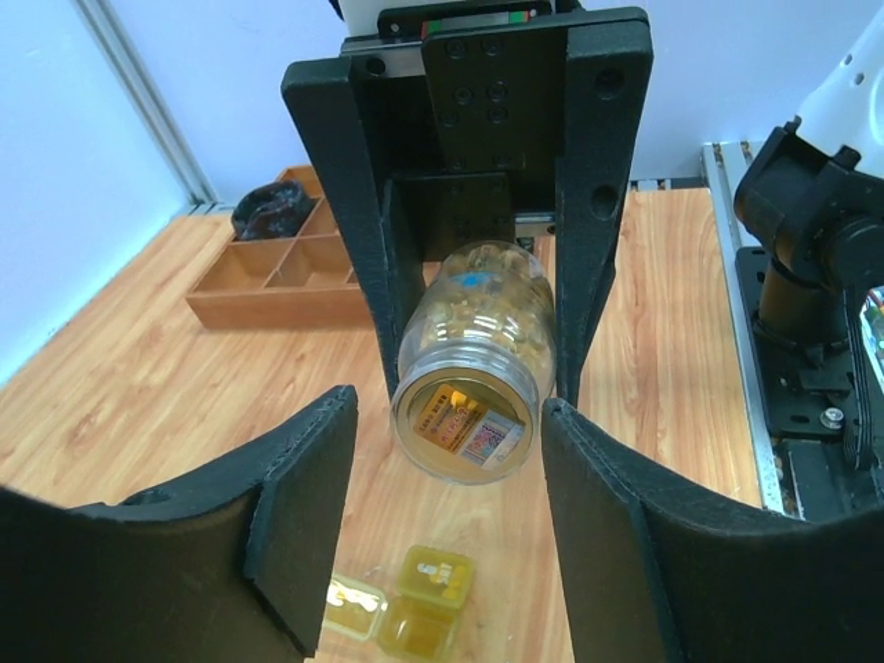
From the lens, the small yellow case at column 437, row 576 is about 30.6 cm away.
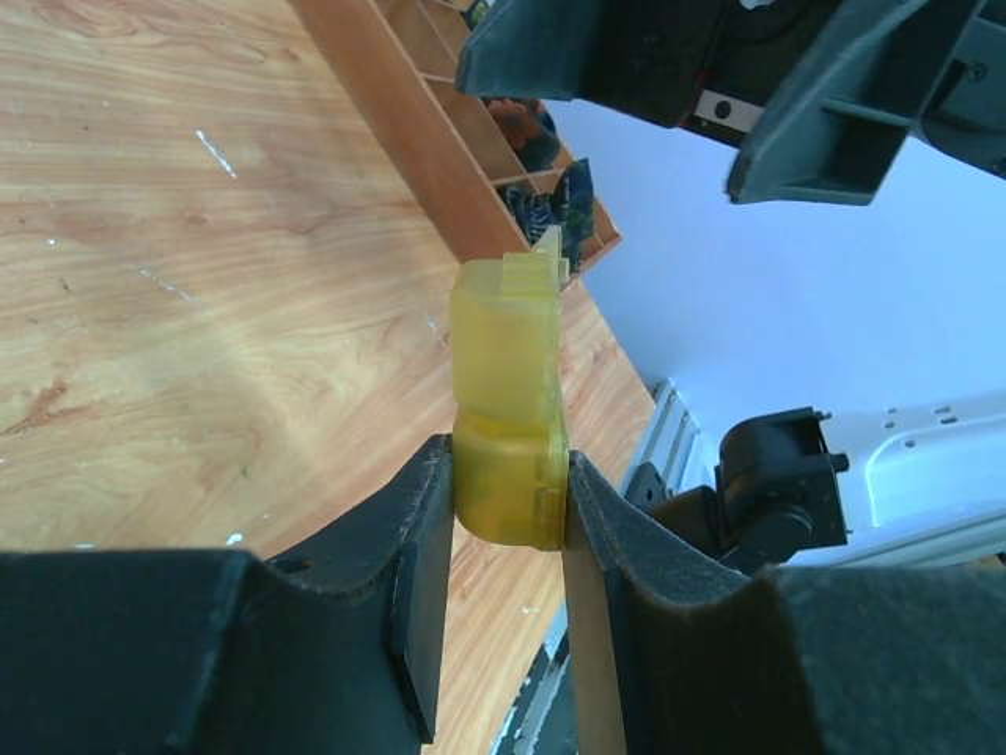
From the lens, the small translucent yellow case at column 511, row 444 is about 12.0 cm away.
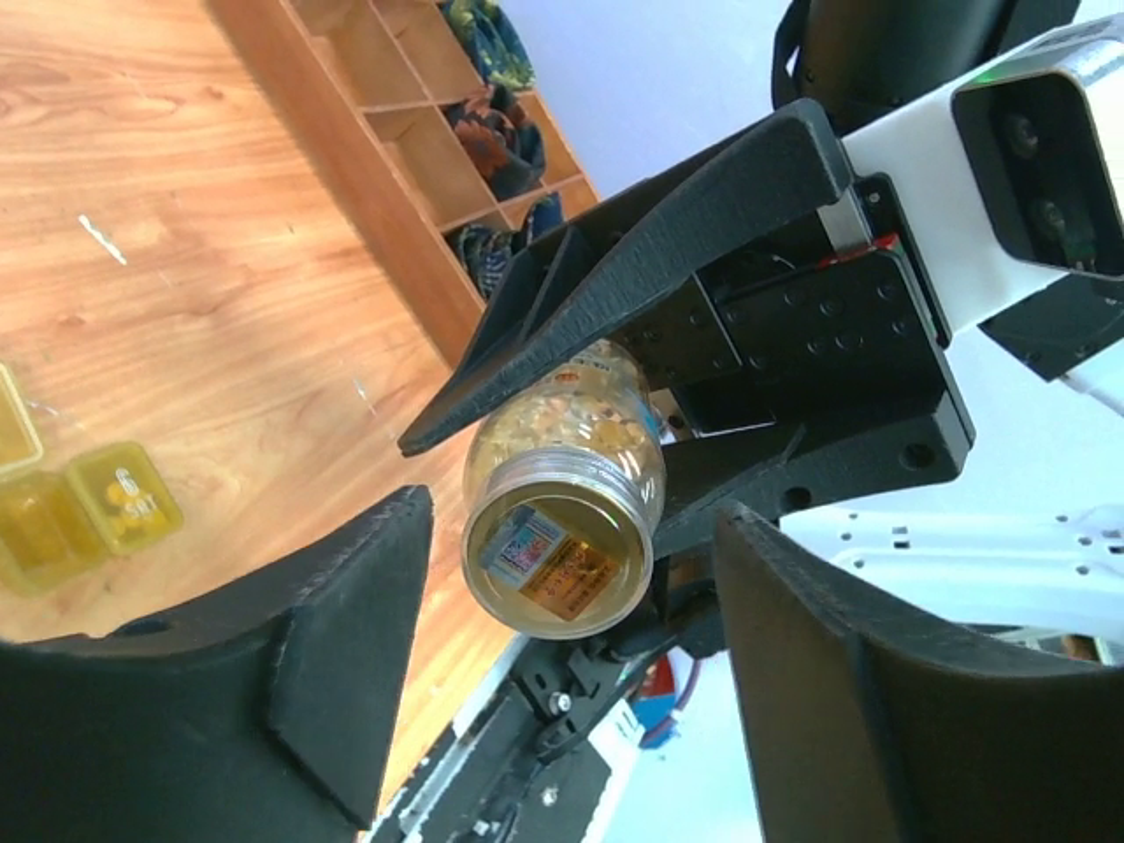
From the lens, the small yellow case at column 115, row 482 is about 26.2 cm away.
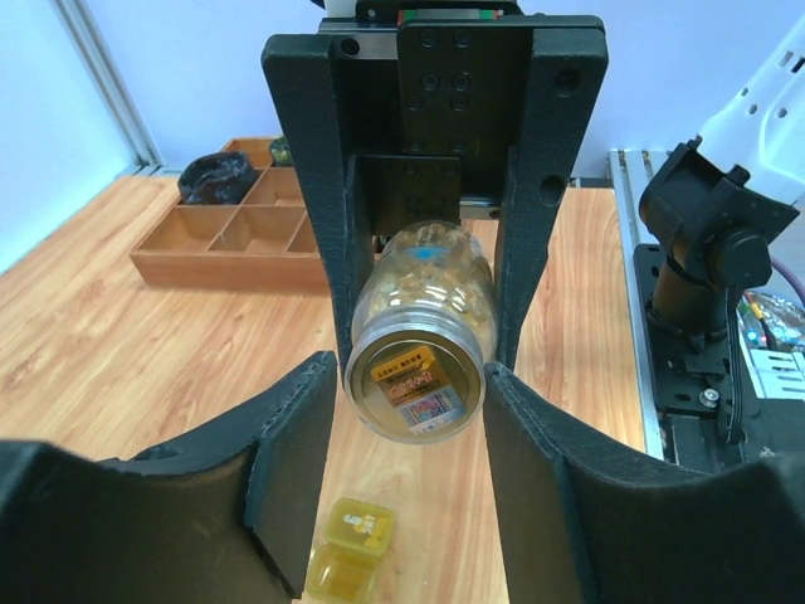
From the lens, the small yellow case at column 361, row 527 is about 30.5 cm away.
